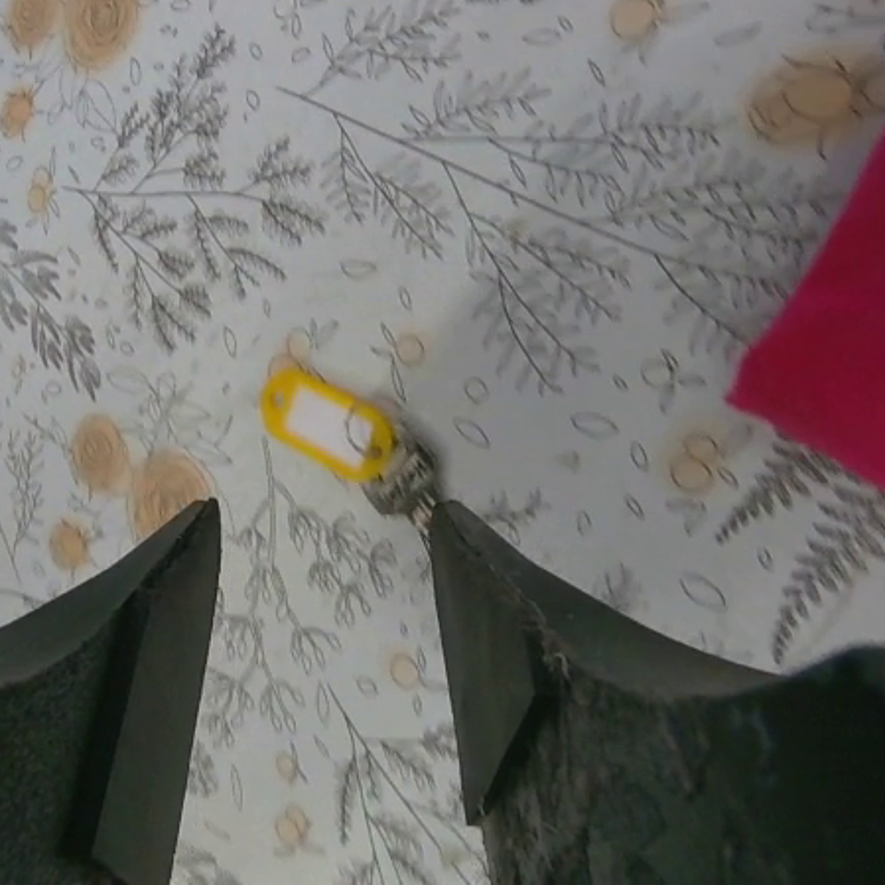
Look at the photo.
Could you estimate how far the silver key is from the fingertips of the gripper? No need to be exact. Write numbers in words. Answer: seven centimetres
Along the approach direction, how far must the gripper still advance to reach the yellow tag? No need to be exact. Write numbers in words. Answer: six centimetres
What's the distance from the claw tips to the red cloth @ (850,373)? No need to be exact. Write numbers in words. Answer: eleven centimetres
